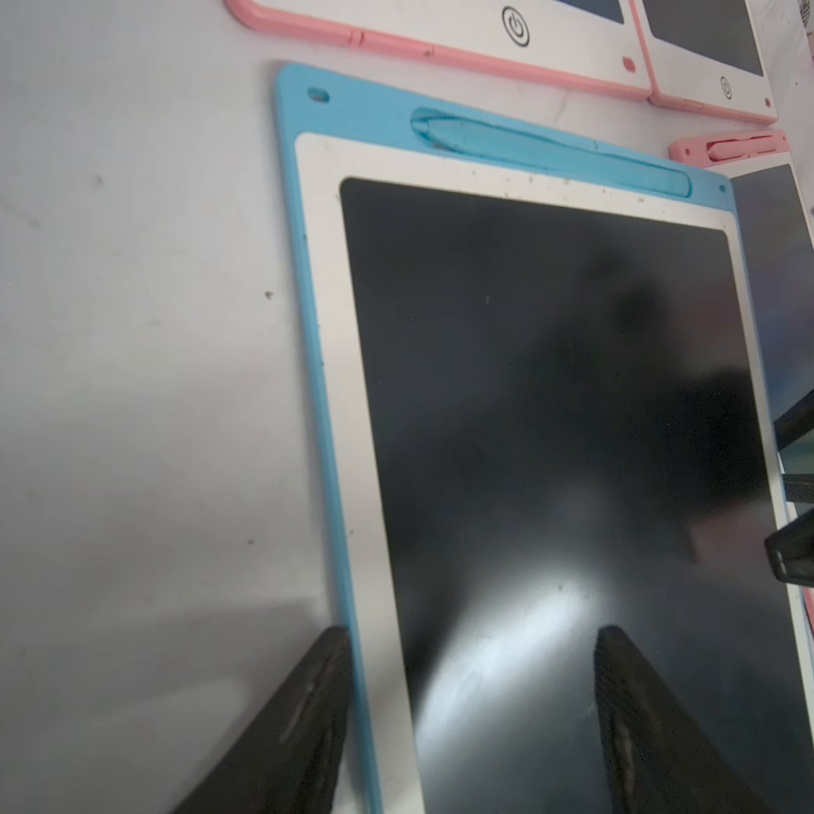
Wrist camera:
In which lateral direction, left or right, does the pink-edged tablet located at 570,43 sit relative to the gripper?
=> right
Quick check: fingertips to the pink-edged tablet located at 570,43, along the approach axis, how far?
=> 15.0 centimeters
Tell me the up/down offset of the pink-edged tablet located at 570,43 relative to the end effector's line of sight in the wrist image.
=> 12.2 centimeters up
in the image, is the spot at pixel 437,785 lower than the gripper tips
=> yes
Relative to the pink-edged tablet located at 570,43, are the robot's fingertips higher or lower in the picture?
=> lower
